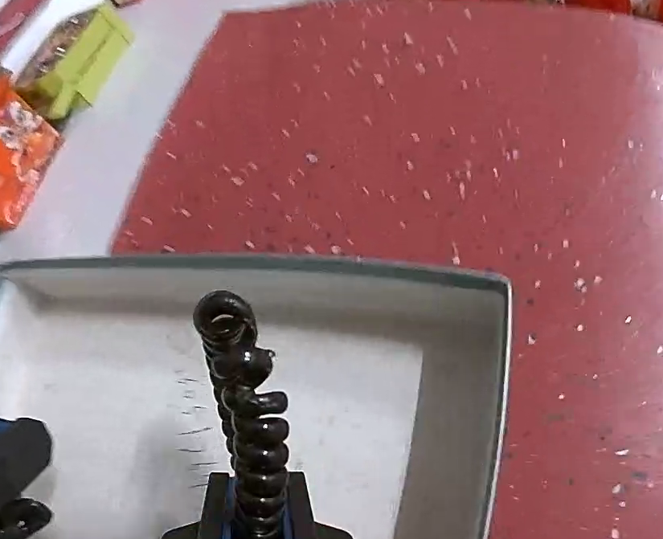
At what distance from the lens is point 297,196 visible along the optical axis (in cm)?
21.1

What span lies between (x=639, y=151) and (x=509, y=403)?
130mm

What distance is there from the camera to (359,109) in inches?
8.99

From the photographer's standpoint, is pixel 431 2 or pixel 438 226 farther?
pixel 431 2

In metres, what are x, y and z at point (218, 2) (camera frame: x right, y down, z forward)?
(-0.322, -0.897, 1.430)

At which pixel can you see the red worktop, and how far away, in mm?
(628,203), 175 mm

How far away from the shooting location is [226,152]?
23.5 cm

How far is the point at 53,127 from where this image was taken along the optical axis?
51.17 inches

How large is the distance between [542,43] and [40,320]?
0.954ft

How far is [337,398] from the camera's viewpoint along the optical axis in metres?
0.16

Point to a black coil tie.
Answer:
(254, 428)

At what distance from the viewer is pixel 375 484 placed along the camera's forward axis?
14.3cm

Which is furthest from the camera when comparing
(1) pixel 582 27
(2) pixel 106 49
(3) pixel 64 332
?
(2) pixel 106 49

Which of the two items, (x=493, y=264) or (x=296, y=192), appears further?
(x=296, y=192)

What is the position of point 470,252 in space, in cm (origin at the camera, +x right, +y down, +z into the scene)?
(5.2, -0.8, 18.0)

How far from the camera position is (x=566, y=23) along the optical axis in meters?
0.23

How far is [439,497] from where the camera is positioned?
0.14m

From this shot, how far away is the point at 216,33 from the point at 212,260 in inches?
7.92

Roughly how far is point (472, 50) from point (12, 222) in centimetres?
130.0
